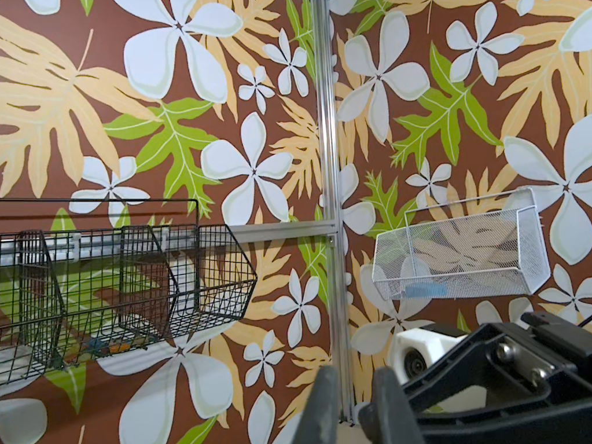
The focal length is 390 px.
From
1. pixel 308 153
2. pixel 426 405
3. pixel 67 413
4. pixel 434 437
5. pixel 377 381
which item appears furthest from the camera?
pixel 308 153

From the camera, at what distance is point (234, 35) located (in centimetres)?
75.7

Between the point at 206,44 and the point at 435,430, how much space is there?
0.720 m

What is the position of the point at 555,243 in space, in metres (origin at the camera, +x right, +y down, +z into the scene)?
(0.430, 0.034, 0.595)

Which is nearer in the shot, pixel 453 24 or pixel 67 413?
pixel 67 413

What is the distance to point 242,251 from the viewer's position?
2.443 ft

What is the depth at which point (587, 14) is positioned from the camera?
528mm

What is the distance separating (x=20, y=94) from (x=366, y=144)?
1.987 ft

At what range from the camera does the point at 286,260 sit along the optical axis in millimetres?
845

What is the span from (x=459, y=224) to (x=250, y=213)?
0.402 meters

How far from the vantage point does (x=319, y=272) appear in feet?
2.992

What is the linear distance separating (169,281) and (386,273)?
1.201ft

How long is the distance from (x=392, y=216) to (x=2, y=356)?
0.636m

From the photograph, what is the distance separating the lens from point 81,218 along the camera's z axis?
0.576 m

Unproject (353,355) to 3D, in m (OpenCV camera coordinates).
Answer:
(0.142, 0.283, 0.930)

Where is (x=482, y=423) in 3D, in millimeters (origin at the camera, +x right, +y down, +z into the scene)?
(61, 61, 127)

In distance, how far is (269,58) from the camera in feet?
2.695

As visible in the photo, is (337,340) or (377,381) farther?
(337,340)

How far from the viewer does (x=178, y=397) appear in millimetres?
676

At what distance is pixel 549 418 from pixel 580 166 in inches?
23.39

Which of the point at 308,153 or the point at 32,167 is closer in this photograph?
the point at 32,167

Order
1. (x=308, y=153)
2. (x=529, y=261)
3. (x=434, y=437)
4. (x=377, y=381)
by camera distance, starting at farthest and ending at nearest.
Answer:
(x=308, y=153)
(x=529, y=261)
(x=434, y=437)
(x=377, y=381)

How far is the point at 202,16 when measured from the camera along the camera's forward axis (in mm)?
708
